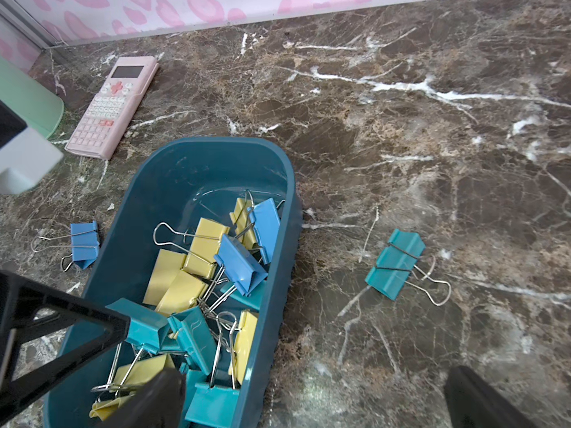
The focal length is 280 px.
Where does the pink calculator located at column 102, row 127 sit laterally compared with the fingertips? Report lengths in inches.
11.6 inches left.
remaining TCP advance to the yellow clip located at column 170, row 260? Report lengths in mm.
Roughly 167 millimeters.
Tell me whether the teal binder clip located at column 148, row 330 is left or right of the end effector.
Left.
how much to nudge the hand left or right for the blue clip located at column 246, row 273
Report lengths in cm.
5.4 centimeters left.
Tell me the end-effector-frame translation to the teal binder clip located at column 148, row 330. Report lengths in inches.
5.3 inches left, 3.3 inches down, 4.1 inches forward.
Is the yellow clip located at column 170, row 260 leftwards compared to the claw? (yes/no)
Yes.
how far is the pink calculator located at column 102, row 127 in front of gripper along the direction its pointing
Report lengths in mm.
Roughly 337 millimeters.
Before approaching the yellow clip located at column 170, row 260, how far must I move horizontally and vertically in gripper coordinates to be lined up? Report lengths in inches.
5.5 inches left, 2.4 inches down.
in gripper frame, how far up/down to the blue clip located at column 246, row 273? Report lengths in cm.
4.5 centimeters down.
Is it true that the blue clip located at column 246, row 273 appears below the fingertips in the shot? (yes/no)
No.
